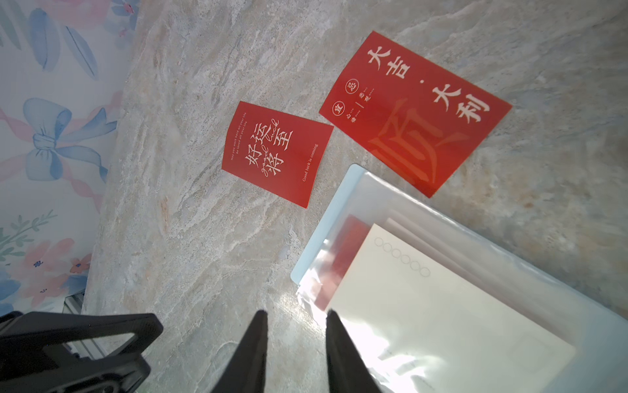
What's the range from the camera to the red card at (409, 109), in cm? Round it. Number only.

21

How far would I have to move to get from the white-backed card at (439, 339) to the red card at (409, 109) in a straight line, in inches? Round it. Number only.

7

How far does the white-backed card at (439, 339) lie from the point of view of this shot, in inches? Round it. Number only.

7

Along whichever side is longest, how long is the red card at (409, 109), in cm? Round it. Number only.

15

